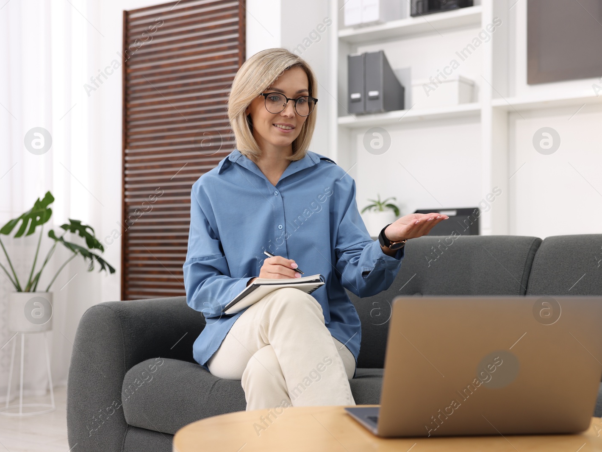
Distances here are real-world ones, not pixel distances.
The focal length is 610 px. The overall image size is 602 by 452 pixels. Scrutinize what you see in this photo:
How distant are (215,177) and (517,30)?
195 cm

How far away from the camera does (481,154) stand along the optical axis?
118 inches

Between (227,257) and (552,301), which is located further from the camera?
(227,257)

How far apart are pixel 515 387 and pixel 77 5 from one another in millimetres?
3690

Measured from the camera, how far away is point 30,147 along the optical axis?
3448mm

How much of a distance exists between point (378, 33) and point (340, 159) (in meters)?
0.69

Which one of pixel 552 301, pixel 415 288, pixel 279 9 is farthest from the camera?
pixel 279 9

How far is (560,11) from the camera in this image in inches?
111

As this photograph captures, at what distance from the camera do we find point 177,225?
346cm

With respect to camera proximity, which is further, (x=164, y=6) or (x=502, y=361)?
(x=164, y=6)

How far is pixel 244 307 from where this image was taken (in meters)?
1.46

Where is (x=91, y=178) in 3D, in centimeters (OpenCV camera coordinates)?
(-129, -29, 376)

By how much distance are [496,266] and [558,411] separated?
1.07 m

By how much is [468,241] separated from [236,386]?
88 cm

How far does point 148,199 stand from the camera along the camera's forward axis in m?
3.54

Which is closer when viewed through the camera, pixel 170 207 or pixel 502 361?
pixel 502 361

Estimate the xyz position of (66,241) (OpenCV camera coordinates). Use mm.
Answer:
(-1248, 85, 3243)

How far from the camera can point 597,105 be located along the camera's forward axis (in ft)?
9.28

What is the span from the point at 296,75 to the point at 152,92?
2.01 meters

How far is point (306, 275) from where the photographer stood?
1.69 meters

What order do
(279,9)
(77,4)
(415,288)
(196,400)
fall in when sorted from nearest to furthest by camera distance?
(196,400) < (415,288) < (279,9) < (77,4)

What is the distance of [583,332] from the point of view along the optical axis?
750mm

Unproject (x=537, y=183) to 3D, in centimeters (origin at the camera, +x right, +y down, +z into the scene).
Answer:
(114, -20, 297)
